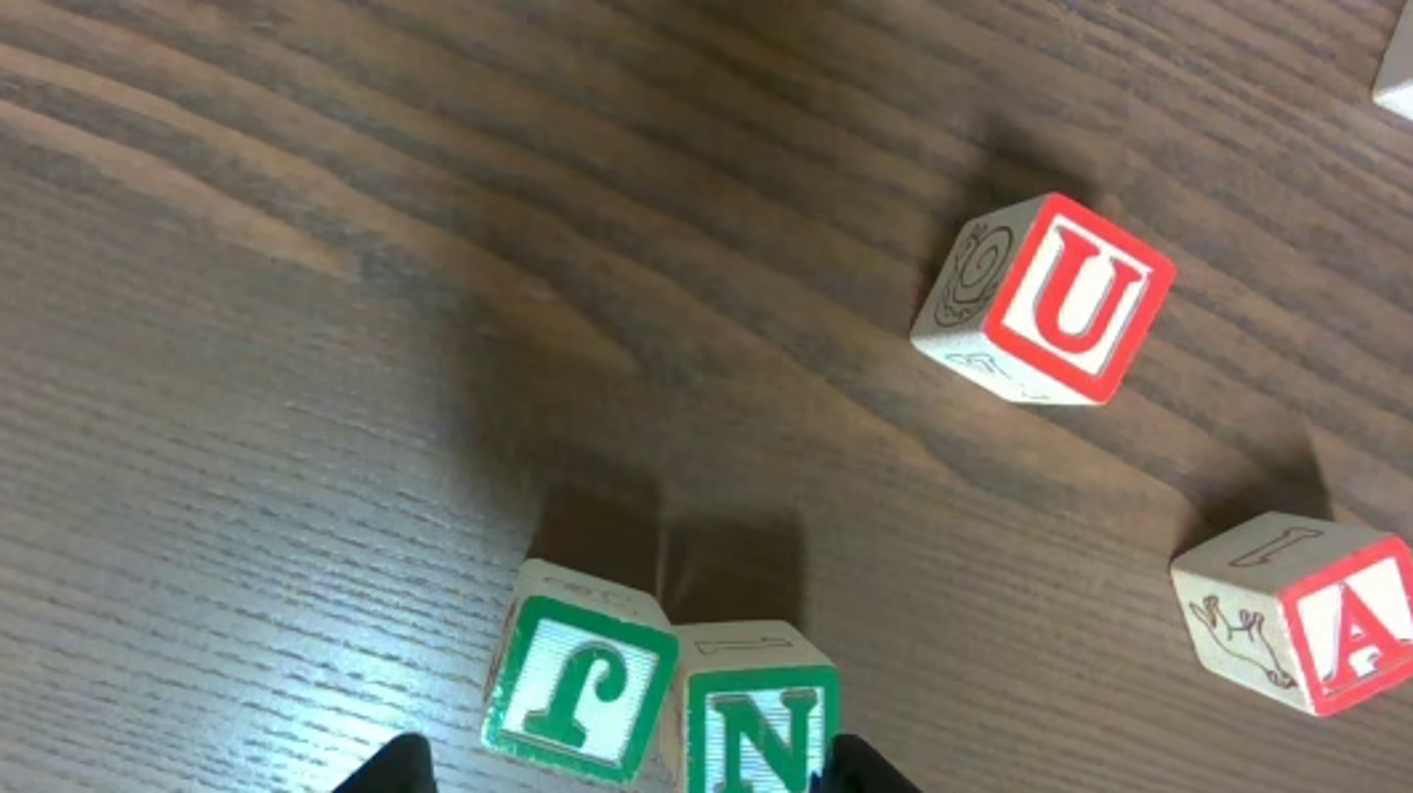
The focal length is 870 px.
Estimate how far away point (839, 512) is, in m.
0.190
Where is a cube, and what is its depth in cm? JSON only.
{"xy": [586, 661], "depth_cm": 15.5}
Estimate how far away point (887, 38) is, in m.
0.180
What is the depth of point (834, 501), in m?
0.189
